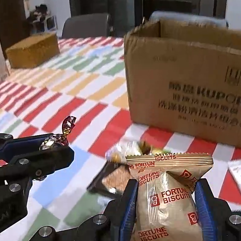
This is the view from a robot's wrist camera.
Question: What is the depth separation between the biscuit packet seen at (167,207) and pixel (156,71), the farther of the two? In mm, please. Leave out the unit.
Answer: 146

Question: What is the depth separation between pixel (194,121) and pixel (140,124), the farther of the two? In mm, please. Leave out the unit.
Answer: 65

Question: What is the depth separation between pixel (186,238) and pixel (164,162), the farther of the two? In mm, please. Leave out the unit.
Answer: 32

